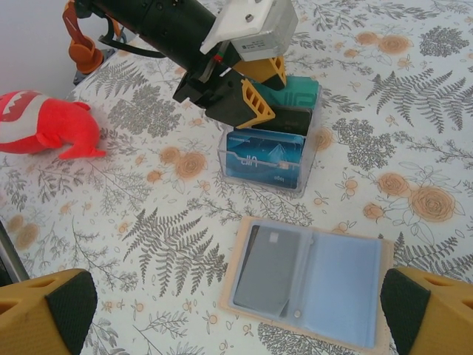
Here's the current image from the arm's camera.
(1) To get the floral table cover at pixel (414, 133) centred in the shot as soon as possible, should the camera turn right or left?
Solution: right
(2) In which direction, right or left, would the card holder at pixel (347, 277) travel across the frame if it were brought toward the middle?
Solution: left
